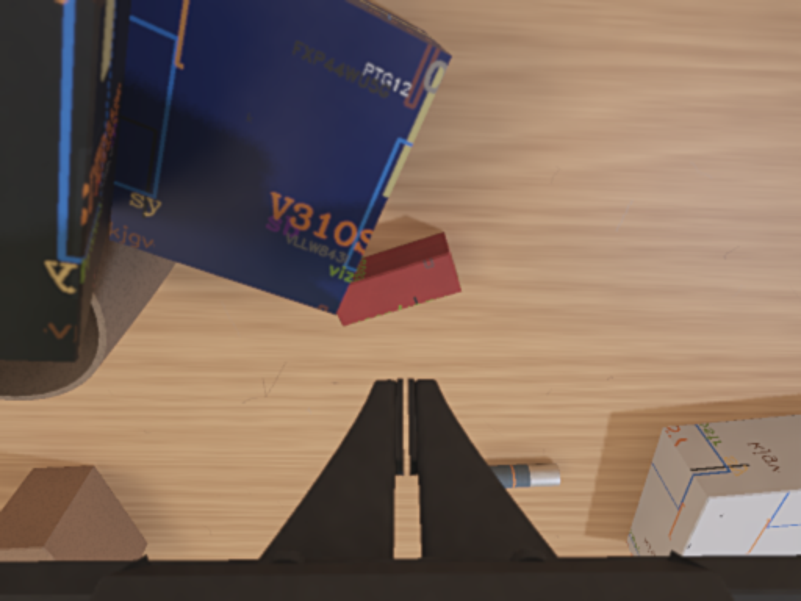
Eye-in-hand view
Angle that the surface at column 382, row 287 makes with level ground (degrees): 0
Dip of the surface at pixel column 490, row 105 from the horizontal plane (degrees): 0
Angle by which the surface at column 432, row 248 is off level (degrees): 90
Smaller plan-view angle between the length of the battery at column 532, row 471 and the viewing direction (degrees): 90
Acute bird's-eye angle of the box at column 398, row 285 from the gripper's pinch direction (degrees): 18
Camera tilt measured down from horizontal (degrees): 56
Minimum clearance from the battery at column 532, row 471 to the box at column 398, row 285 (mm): 148
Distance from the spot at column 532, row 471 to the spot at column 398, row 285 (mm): 174
